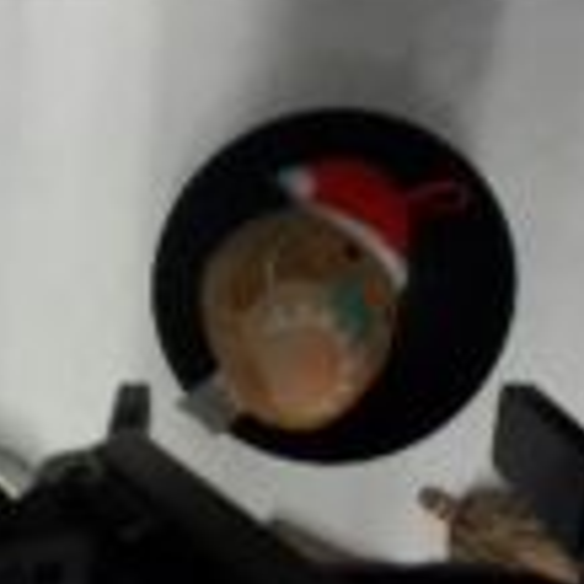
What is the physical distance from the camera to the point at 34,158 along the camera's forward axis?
0.360 metres

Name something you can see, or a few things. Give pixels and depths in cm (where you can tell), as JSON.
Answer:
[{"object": "black bowl", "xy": [463, 308], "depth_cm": 34.5}, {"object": "potato", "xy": [297, 324]}]

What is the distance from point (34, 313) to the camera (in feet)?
1.223

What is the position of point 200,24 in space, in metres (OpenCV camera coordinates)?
(-0.051, -0.147, 0.356)

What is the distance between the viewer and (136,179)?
14.40 inches

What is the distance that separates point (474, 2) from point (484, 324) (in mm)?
173

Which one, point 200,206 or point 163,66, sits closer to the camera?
point 200,206

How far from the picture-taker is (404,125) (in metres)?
0.305

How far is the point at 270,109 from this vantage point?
0.366 m

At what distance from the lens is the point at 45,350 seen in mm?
377

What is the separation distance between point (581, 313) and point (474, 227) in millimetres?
110

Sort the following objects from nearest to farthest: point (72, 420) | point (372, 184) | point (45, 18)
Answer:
point (372, 184) < point (45, 18) < point (72, 420)

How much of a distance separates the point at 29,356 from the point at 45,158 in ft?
0.393

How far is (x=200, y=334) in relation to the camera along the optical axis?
0.342 m

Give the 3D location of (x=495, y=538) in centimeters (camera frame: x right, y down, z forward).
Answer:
(10.8, 13.3, 36.4)

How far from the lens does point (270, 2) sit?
35.8 cm

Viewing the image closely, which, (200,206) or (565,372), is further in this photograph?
(565,372)

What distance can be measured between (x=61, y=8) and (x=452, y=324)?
0.272 meters
